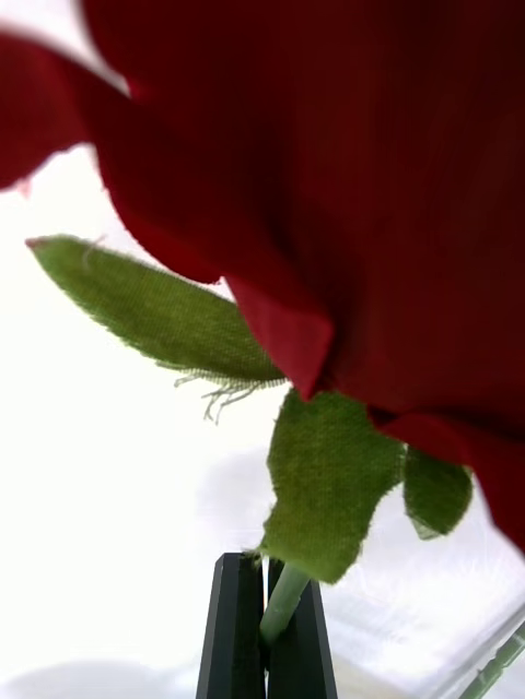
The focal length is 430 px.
Estimate how far from the lens point (x=25, y=568) is. Reply in plain English.
Answer: Maybe 6.7 inches.
Report the depth value at point (x=153, y=580). Reply in plain English.
Answer: Close to 6.7 inches.
What is the distance between point (x=57, y=553) and point (x=175, y=535), measured point to point? Reply in plain English.
Answer: Somewhere around 1.9 inches.
Tell me which of point (x=175, y=535) and point (x=395, y=668) sits nearer to the lens. Reply in plain English.
Answer: Point (x=175, y=535), I think.
Point (x=153, y=580) from point (x=179, y=560), distance? Reply in plain English.
Answer: 0.6 inches or so.
For this image, determine the depth of point (x=386, y=507). Reply in plain English.
Answer: 6.2 inches or so.
